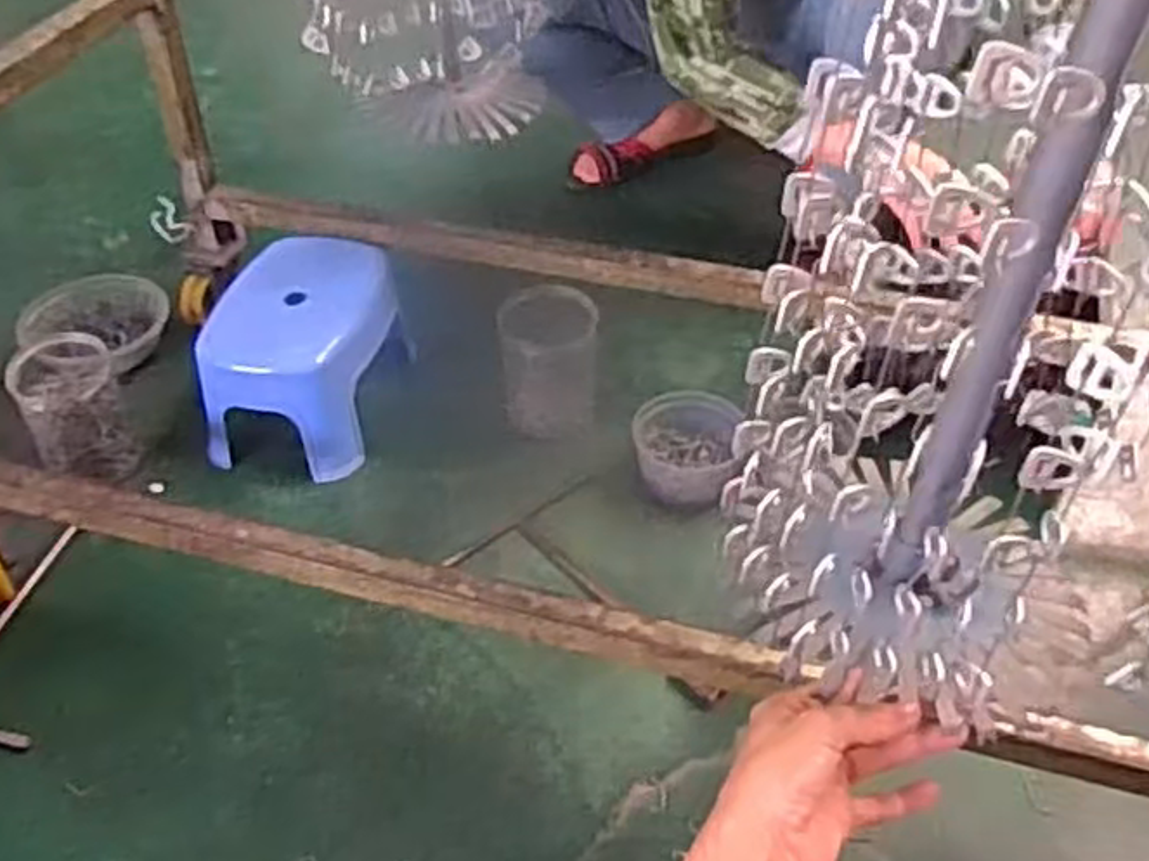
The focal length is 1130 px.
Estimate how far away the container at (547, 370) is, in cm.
116.5
